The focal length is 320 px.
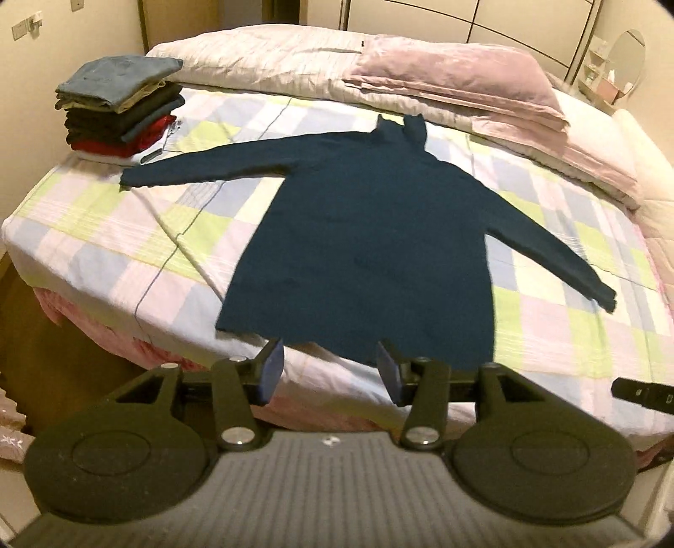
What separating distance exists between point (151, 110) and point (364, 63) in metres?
0.66

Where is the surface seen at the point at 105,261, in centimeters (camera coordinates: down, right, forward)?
(-2.7, -44.1, 49.5)

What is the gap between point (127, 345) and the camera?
1.794 feet

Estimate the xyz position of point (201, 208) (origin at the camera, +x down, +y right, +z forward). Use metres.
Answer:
(-0.138, -0.272, 0.601)

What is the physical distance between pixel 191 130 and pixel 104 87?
30.2 cm

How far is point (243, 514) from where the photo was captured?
40 millimetres

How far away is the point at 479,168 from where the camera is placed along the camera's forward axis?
0.78 m

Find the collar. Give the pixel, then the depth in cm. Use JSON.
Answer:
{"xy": [403, 130], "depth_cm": 81.0}

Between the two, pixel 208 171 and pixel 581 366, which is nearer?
pixel 581 366

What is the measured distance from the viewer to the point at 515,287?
1.843 ft

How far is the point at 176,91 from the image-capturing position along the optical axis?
66.5 cm

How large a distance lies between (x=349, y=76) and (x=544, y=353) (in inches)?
36.31

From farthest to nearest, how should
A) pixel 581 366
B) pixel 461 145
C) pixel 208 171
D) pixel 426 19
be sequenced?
1. pixel 426 19
2. pixel 461 145
3. pixel 208 171
4. pixel 581 366

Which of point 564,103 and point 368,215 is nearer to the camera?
point 368,215

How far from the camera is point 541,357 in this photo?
480 millimetres

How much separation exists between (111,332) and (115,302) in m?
0.13

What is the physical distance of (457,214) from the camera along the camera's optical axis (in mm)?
655

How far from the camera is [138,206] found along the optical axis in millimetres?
581
